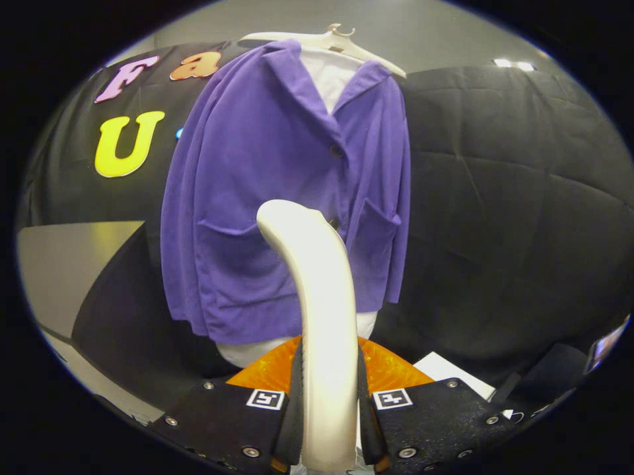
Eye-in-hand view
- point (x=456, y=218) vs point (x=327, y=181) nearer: point (x=327, y=181)
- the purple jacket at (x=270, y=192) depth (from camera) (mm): 286
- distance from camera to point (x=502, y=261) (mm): 521
